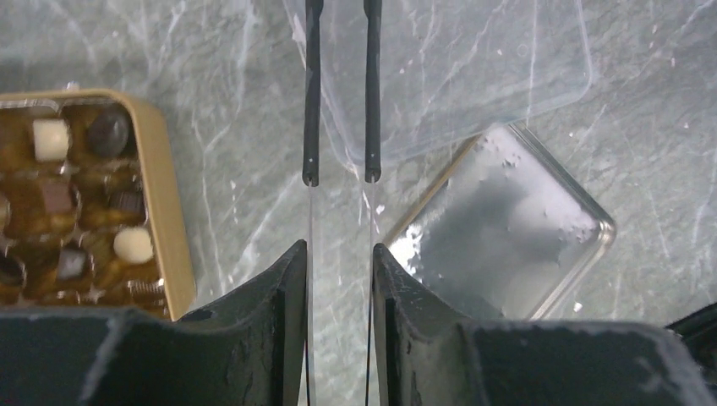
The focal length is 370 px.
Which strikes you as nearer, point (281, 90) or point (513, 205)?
point (281, 90)

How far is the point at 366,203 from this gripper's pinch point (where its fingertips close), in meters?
0.18

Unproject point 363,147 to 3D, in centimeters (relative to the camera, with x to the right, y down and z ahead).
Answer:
(0.5, -5.0, 31.9)

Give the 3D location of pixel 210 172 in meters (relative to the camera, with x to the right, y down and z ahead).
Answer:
(-0.122, -0.027, 0.301)

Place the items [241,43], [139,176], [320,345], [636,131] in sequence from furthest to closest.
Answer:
[636,131] → [320,345] → [241,43] → [139,176]

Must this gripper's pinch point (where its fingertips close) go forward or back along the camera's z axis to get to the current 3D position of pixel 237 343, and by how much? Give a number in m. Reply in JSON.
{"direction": "back", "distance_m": 0.093}

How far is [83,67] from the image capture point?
27.3 centimetres

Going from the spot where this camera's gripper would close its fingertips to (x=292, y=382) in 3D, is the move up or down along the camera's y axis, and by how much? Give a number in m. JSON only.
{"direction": "down", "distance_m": 0.032}

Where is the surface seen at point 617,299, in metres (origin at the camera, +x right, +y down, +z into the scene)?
(0.283, 0.102, 0.393)

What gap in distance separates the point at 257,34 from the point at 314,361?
11.50 inches

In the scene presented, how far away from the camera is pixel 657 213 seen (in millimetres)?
384

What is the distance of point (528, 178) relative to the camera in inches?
13.83

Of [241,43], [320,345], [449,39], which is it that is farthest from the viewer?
[320,345]

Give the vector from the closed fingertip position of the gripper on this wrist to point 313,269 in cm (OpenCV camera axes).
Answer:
(-3.4, 4.0, 18.0)

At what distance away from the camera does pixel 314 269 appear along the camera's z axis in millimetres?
329

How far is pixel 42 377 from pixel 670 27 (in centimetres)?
50.0

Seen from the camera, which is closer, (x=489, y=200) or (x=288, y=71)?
(x=288, y=71)

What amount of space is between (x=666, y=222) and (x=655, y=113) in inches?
4.65

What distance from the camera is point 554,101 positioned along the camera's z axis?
0.34 meters

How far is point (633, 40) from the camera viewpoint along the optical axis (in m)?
0.35

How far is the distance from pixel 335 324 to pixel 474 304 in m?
0.14

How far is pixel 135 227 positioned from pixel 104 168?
4.6 cm

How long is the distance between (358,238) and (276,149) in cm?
10.7

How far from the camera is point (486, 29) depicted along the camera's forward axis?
0.32 m

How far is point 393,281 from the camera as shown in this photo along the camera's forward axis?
3.88 inches

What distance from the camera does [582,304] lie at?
1.267 ft
